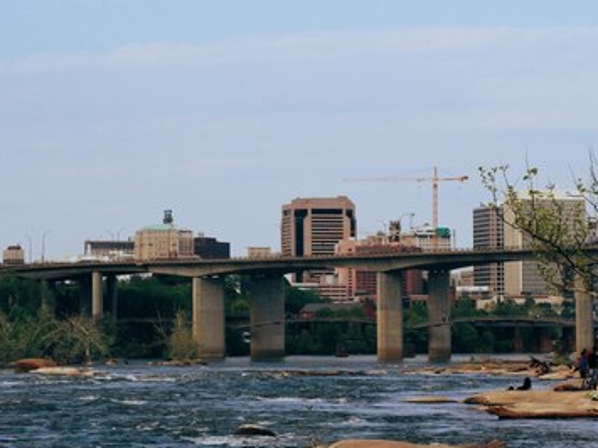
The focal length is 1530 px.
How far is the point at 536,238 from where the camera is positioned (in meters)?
23.0

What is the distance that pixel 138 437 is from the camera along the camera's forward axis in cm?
5176

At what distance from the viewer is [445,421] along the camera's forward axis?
5779cm

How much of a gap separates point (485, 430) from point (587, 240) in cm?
2715

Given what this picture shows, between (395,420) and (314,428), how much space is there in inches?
278

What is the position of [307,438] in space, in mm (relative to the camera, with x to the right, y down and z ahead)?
(245, 6379, 45708)

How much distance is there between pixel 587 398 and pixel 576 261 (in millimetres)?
37074

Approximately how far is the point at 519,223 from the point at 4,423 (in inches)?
1574

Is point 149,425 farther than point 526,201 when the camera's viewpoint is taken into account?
Yes

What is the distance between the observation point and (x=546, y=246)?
2307cm

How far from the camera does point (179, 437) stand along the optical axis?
168 ft

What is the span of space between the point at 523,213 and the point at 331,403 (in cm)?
5470

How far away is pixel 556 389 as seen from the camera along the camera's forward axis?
70018mm

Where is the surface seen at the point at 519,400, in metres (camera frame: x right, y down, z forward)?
(9.23, 7.36, 64.73)

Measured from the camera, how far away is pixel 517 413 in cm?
5868

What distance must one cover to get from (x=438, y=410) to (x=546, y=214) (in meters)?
45.6

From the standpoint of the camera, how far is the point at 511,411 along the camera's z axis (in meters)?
59.5

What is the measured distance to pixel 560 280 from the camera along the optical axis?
24411mm

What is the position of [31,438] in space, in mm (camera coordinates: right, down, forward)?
(-8876, 7120, 50625)
